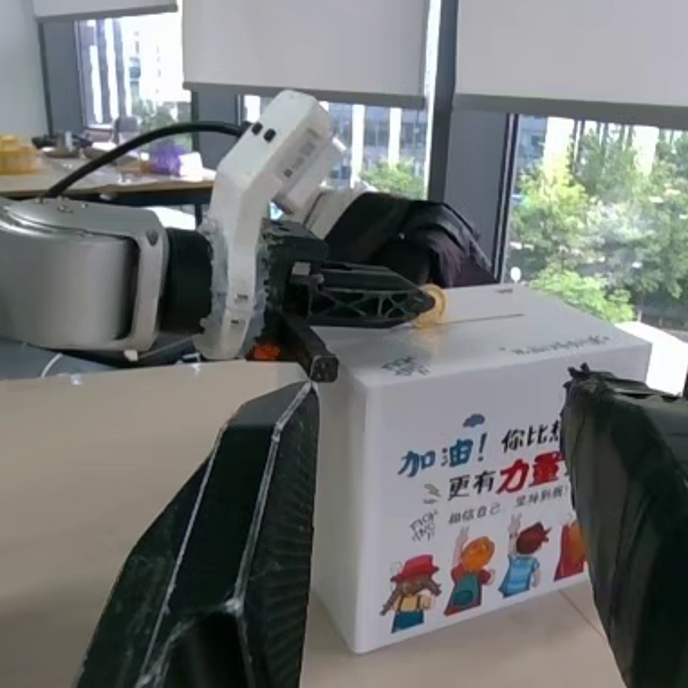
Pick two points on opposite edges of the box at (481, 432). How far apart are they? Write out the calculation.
True span: about 17.1 cm
Edges: (474, 616), (488, 287)
Span in pixels = sqrt((488 - 474)^2 + (616 - 287)^2) = 329 px
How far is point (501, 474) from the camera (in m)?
0.331
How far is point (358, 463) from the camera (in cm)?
29.6
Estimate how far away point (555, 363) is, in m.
0.322
